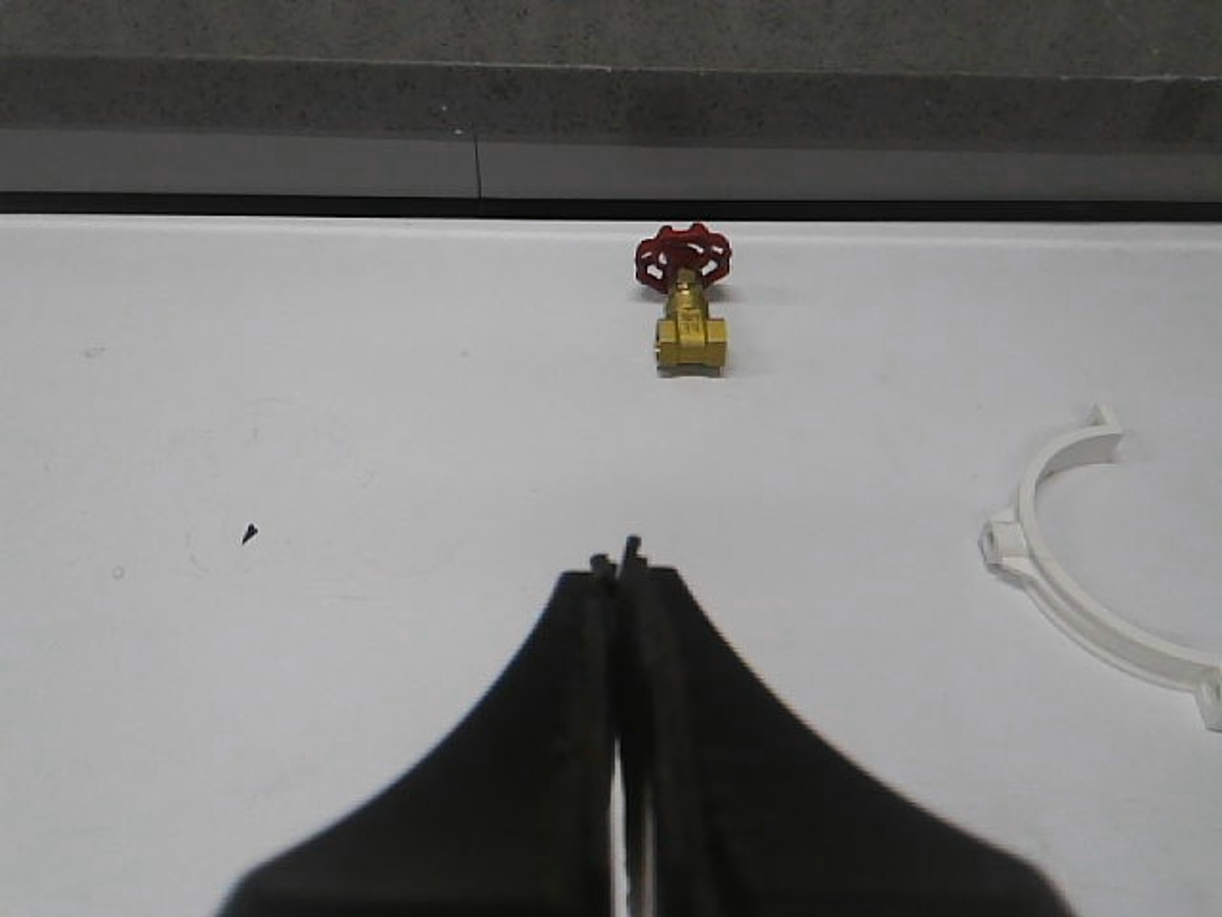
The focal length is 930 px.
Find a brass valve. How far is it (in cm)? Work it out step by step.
Position in the image: (680, 262)
Endpoints: (679, 368), (684, 232)
Size in pixels = √((684 − 679)² + (368 − 232)²) = 136 px
Real size ≈ 7.3 cm
Depth = focal length × real size ÷ size in pixels = 930 × 7.3 ÷ 136 = 49.9 cm
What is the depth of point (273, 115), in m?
0.509
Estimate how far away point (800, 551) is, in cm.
40.1
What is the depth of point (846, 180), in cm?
55.2
